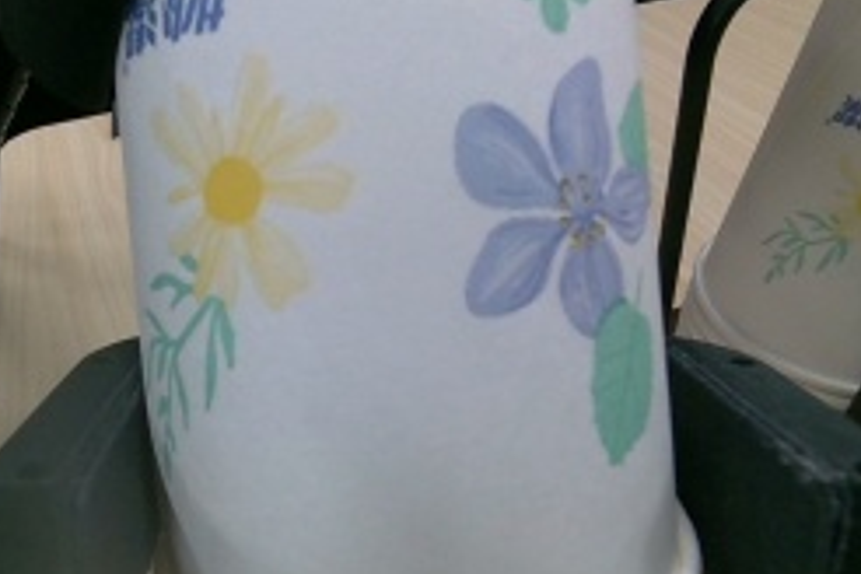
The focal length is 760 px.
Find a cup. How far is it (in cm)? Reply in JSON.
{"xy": [428, 565], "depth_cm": 5.8}
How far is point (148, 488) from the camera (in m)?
0.074
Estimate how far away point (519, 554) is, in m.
0.059
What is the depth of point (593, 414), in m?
0.059
